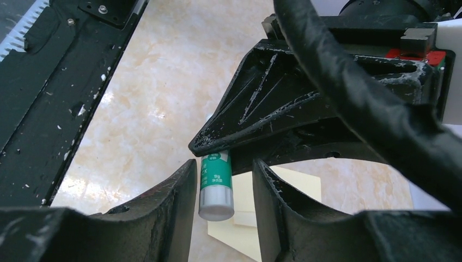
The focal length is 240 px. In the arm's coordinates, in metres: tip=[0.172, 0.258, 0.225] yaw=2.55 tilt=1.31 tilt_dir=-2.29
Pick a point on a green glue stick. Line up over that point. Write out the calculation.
Green glue stick: pixel (216, 195)
Where the gripper would land: (224, 165)
Offset right in the picture ≈ -0.011 m
Offset up in the picture ≈ -0.021 m
Picture right, in the arm's axes = (cos(yaw), sin(yaw)) = (cos(2.55), sin(2.55)) = (-0.830, 0.558)
Picture up, in the arm's axes = (-sin(yaw), cos(yaw)) = (-0.558, -0.830)
Move = offset right * picture right + offset up * picture up = -0.011 * (-0.830, 0.558) + (-0.021) * (-0.558, -0.830) = (0.021, 0.011) m
New position = tip + move = (0.172, 0.258) + (0.021, 0.011) = (0.193, 0.269) m
Distance to move = sqrt(0.021^2 + 0.011^2) = 0.024 m
Lined up to begin with (within 0.02 m)? 0.024 >= 0.02, so no
